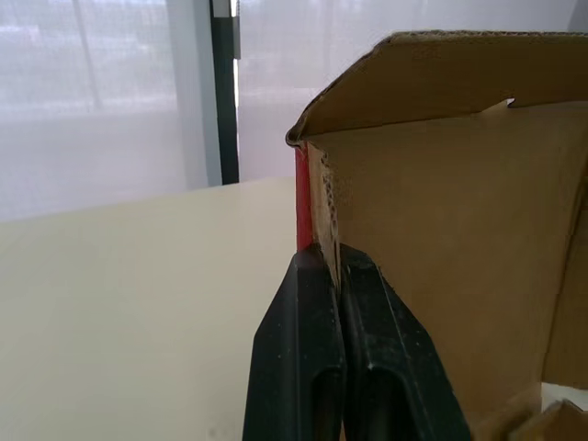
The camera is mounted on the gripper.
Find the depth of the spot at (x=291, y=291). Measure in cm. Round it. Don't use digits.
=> seven centimetres
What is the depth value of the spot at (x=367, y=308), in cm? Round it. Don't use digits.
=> seven centimetres
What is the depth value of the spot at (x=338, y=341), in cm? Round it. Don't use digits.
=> six centimetres
